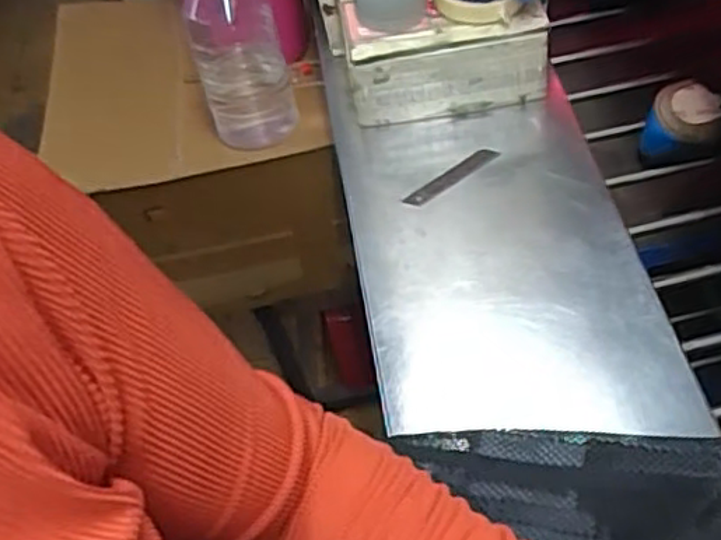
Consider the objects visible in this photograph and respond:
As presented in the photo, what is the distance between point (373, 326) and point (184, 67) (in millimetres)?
553

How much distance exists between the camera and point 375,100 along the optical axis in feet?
2.556

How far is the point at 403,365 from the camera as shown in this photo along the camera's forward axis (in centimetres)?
65.5

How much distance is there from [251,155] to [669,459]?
1.966ft

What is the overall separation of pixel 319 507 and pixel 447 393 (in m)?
0.303

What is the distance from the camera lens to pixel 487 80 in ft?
2.526

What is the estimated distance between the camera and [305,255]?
3.585ft

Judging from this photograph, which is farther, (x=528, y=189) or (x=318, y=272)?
(x=318, y=272)

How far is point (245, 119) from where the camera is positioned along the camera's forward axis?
3.057ft

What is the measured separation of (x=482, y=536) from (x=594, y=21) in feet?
2.514

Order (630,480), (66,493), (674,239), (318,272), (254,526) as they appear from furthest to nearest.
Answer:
(318,272) > (674,239) > (630,480) > (254,526) > (66,493)

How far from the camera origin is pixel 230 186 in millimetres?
956

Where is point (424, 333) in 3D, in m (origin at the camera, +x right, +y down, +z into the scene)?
(0.054, 0.051, 0.663)

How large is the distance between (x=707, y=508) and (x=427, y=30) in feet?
1.609

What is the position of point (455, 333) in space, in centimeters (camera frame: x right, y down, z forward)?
(7.9, 5.1, 65.9)

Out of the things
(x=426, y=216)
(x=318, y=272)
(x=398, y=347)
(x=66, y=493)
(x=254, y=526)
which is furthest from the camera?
(x=318, y=272)

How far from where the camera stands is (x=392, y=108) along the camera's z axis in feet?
2.586

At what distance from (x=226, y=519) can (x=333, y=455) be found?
6.9cm

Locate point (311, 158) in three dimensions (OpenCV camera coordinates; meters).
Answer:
(-0.053, -0.128, 0.933)

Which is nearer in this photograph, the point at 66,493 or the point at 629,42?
the point at 66,493

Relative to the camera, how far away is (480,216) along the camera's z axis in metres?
0.725

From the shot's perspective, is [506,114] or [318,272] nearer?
[506,114]

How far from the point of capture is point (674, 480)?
0.479m
